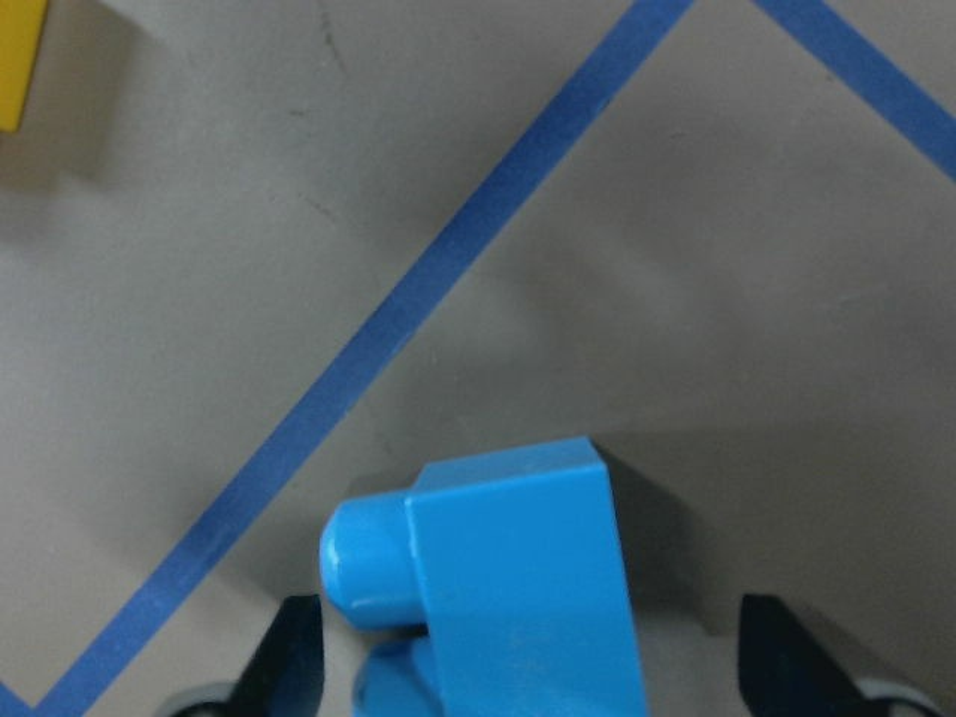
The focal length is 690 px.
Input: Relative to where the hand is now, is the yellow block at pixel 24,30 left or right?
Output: Left
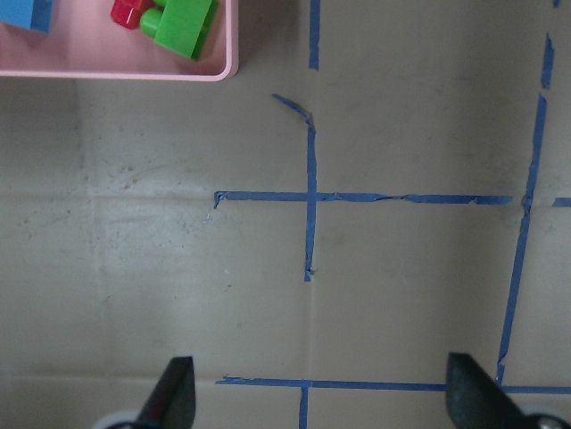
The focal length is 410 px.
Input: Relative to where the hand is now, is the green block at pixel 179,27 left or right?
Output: Left
